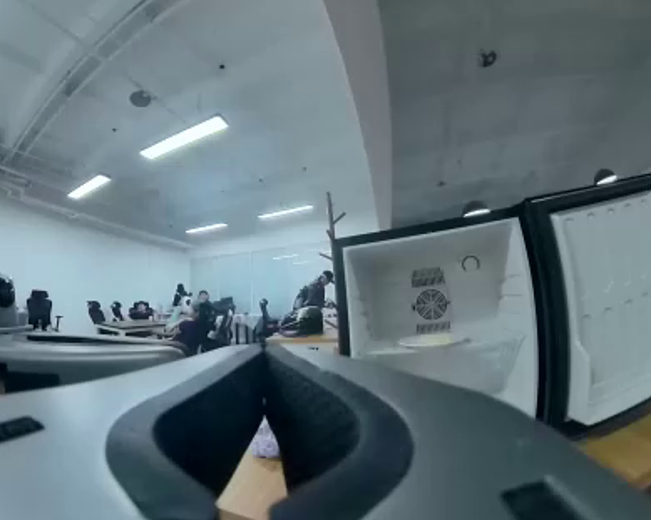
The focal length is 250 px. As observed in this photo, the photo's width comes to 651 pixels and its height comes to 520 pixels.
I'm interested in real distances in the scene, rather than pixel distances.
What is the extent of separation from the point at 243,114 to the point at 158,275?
4.188 meters

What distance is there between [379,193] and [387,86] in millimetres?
1499

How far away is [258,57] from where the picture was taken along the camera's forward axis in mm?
2047

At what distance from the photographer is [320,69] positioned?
7.754 ft

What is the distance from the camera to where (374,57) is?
977mm

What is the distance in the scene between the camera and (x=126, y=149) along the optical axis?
286.4cm

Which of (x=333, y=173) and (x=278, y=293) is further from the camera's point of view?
(x=278, y=293)

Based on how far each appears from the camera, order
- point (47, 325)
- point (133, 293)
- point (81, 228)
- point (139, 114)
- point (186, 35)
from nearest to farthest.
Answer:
point (186, 35)
point (139, 114)
point (47, 325)
point (81, 228)
point (133, 293)

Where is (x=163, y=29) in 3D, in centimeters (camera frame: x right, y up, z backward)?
(-138.3, 210.8, -140.4)

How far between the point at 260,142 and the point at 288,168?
0.848 m

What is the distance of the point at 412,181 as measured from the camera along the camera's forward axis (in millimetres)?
4992

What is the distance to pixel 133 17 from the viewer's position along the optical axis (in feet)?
3.539

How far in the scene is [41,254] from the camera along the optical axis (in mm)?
2820

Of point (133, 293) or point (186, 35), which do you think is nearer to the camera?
point (186, 35)

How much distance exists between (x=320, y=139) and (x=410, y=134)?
1392 millimetres

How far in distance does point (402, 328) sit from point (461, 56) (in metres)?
3.186

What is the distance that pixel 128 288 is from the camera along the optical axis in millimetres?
4323

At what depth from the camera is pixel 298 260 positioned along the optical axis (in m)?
5.291

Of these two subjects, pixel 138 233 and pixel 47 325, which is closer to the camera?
pixel 47 325

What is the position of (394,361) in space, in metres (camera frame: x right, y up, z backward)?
(0.153, -0.223, -0.555)

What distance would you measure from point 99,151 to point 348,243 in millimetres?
4422

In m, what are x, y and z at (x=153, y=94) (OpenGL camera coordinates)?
(-1.954, 1.934, -2.102)

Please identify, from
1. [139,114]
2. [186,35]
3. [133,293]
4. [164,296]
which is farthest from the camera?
[164,296]
